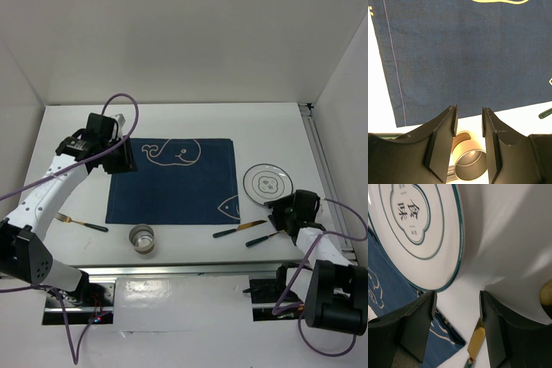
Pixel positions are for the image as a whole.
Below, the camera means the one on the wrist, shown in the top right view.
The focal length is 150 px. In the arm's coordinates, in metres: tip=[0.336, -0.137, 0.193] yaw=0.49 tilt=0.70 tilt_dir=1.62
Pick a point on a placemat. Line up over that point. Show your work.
Placemat: pixel (478, 57)
Spot straight below the gripper: (443, 80)
Offset right in the picture ≈ 0.077 m
Offset up in the picture ≈ 0.045 m
Picture right, in the arm's axes = (cos(yaw), sin(yaw)) = (cos(0.49), sin(0.49)) = (0.882, 0.471)
Picture up, in the arm's axes = (-sin(yaw), cos(yaw)) = (-0.471, 0.882)
Move = offset right * picture right + offset up * picture up = 0.077 * (0.882, 0.471) + 0.045 * (-0.471, 0.882) = (0.047, 0.076) m
Goal = tip + move = (0.336, -0.137) + (0.047, 0.076) = (0.383, -0.061) m
Length of the move = sqrt(0.047^2 + 0.076^2) = 0.089 m
Lined up already (within 0.02 m)? 0.089 >= 0.02, so no
